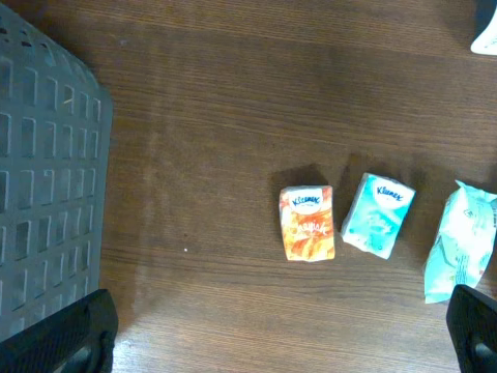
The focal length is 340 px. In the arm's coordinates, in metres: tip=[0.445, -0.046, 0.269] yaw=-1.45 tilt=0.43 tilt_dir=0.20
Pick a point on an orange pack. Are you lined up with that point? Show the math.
Orange pack: pixel (305, 201)
Where the gripper would land: (293, 214)
Error right in the picture ≈ 0.012 m
Error up in the picture ≈ 0.014 m
Picture right, in the arm's axes = (cos(yaw), sin(yaw)) = (cos(-1.45), sin(-1.45)) = (0.121, -0.993)
Picture up, in the arm's axes = (-sin(yaw), cos(yaw)) = (0.993, 0.121)
Move = error right · picture right + error up · picture up = 0.012 · (0.121, -0.993) + 0.014 · (0.993, 0.121) = (0.015, -0.010) m
Target = tip + move = (0.445, -0.046) + (0.015, -0.010) = (0.460, -0.056) m
Distance to move = √(0.015² + (-0.010)²) = 0.018 m
Lined up (within 0.02 m)? 0.018 < 0.02, so yes
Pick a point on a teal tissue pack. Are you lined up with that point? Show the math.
Teal tissue pack: pixel (383, 198)
Where the gripper would land: (293, 214)
Error right in the picture ≈ 0.090 m
Error up in the picture ≈ 0.017 m
Picture right, in the arm's axes = (cos(yaw), sin(yaw)) = (cos(-1.45), sin(-1.45)) = (0.121, -0.993)
Picture up, in the arm's axes = (-sin(yaw), cos(yaw)) = (0.993, 0.121)
Move = error right · picture right + error up · picture up = 0.090 · (0.121, -0.993) + 0.017 · (0.993, 0.121) = (0.028, -0.087) m
Target = tip + move = (0.445, -0.046) + (0.028, -0.087) = (0.473, -0.133) m
Distance to move = √(0.028² + (-0.087)²) = 0.091 m
Lined up (within 0.02 m)? 0.091 ≥ 0.02, so no
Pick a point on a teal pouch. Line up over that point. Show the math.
Teal pouch: pixel (462, 250)
Where the gripper would land: (293, 214)
Error right in the picture ≈ 0.163 m
Error up in the picture ≈ -0.032 m
Picture right, in the arm's axes = (cos(yaw), sin(yaw)) = (cos(-1.45), sin(-1.45)) = (0.121, -0.993)
Picture up, in the arm's axes = (-sin(yaw), cos(yaw)) = (0.993, 0.121)
Move = error right · picture right + error up · picture up = 0.163 · (0.121, -0.993) + (-0.032) · (0.993, 0.121) = (-0.012, -0.166) m
Target = tip + move = (0.445, -0.046) + (-0.012, -0.166) = (0.433, -0.212) m
Distance to move = √((-0.012)² + (-0.166)²) = 0.166 m
Lined up to begin with (within 0.02 m)? 0.166 ≥ 0.02, so no
